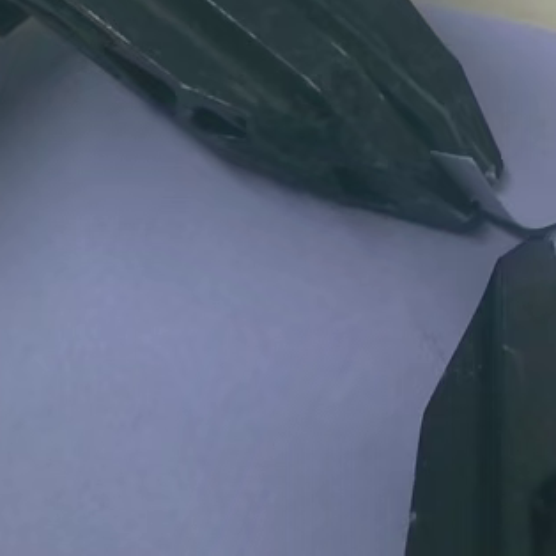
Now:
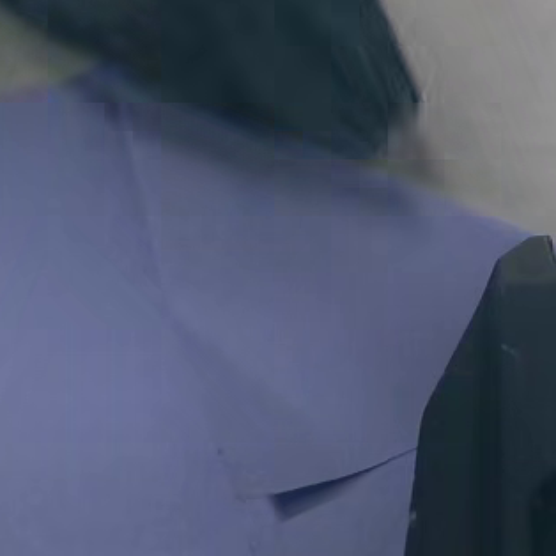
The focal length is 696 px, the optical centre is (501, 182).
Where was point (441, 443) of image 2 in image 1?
on the gripper
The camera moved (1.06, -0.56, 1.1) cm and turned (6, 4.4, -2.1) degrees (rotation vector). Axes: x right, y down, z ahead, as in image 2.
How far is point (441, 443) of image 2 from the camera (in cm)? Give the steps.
Match in image 1: it moves with the camera, so can't triangulate
Depth by eye: about 6.2 cm
